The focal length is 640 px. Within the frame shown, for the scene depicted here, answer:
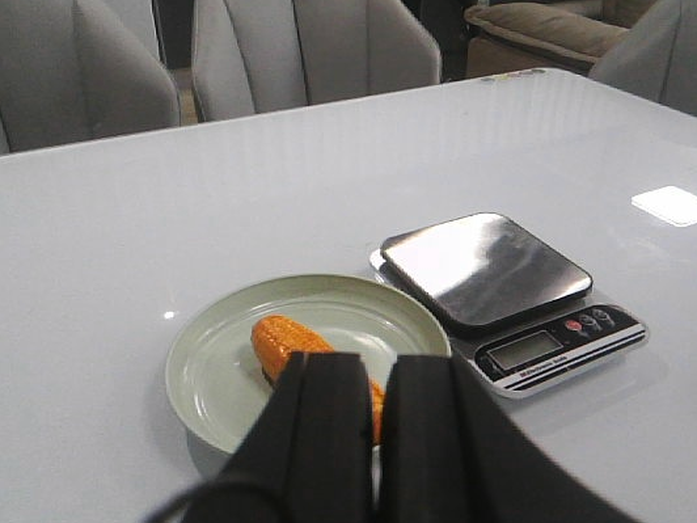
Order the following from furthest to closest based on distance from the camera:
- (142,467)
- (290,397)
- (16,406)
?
(16,406)
(142,467)
(290,397)

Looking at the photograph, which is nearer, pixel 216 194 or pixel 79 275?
pixel 79 275

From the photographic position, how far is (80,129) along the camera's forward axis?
1097 millimetres

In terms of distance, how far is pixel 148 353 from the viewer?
50.0 cm

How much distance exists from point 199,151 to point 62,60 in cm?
39.4

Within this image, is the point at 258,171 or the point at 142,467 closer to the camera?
the point at 142,467

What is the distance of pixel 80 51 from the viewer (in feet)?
3.469

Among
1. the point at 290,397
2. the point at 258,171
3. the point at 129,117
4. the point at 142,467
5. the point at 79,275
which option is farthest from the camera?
the point at 129,117

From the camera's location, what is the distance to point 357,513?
3.00 inches

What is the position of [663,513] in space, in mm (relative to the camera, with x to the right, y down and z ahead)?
(186, 148, 377)

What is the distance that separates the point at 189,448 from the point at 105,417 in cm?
6.9

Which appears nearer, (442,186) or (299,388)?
(299,388)

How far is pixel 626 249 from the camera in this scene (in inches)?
24.67

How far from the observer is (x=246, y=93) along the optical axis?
3.939ft

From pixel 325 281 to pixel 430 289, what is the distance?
0.090 meters

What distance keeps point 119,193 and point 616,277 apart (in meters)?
0.533

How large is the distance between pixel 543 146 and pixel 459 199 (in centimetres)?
20.6

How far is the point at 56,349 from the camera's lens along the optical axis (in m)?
0.507

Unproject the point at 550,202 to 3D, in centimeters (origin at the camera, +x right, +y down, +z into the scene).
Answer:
(22.7, -6.6, 71.0)

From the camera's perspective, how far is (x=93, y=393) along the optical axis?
46.6 cm

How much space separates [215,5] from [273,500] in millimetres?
1202

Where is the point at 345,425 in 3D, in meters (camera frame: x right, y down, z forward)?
(0.000, 0.023, 0.092)

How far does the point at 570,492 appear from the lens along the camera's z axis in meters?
0.074
